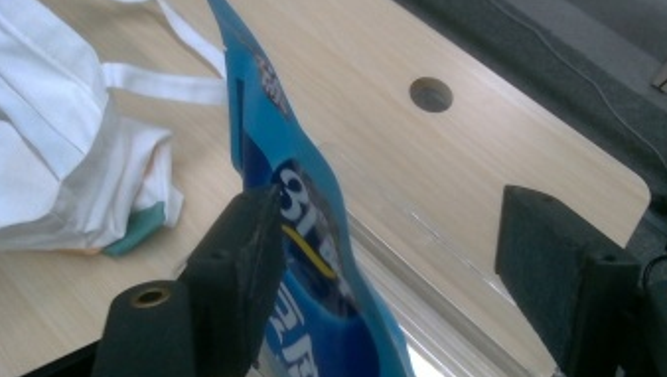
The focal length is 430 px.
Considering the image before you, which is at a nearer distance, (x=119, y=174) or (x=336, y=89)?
(x=119, y=174)

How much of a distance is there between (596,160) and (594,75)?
107.6cm

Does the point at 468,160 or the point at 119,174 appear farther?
the point at 468,160

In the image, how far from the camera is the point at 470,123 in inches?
17.85

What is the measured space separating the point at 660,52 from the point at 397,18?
1.371m

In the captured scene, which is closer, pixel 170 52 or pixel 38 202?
pixel 38 202

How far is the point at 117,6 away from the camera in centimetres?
48.1

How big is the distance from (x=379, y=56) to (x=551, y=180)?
22.8 centimetres

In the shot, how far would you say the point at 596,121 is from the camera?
1.237m

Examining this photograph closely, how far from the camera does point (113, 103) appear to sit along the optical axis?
13.56 inches

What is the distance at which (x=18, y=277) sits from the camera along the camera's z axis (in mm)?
349

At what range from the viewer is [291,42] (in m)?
0.482

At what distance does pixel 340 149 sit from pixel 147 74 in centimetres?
18.3

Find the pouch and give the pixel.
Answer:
(296, 216)

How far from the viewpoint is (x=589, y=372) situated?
0.072m

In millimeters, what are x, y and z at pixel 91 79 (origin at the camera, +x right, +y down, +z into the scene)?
(-197, -89, 357)

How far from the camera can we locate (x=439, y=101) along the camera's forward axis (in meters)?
0.463

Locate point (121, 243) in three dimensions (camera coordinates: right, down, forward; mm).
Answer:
(-171, 45, 354)
